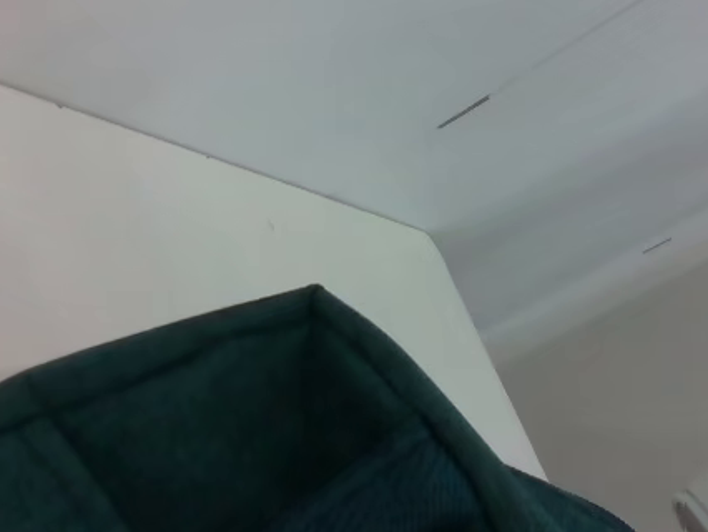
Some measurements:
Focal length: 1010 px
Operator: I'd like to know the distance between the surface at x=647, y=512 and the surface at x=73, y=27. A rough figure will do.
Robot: ~1.26 m.
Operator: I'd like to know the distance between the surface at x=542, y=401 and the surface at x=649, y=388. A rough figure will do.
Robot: ~0.16 m.
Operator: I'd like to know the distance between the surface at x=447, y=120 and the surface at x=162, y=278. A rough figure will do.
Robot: ~0.28 m.
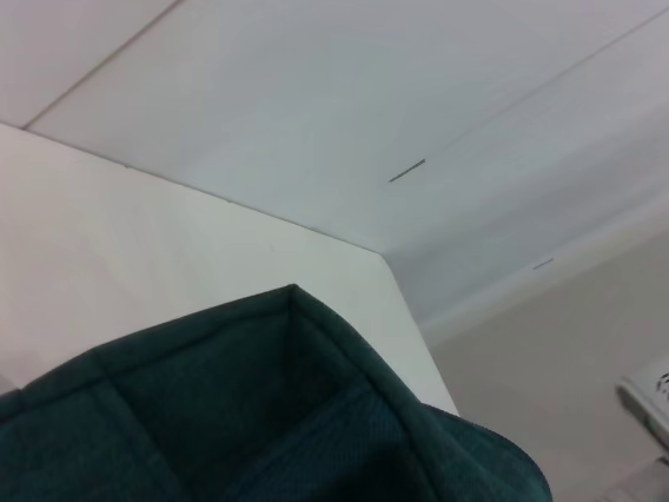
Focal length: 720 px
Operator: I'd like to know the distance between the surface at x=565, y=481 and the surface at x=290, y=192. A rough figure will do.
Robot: ~1.08 m.
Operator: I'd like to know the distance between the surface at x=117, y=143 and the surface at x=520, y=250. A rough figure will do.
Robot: ~0.81 m.
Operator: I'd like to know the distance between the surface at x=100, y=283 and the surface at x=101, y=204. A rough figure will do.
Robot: ~0.07 m.
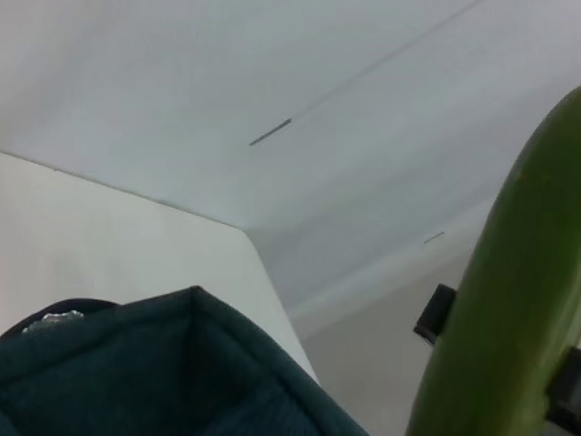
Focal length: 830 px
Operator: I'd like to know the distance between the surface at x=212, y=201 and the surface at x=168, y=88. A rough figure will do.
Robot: ~0.26 m.
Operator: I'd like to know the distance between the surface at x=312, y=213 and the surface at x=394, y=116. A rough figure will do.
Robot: ~0.21 m.
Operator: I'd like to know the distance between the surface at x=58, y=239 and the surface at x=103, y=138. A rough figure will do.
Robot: ~0.08 m.
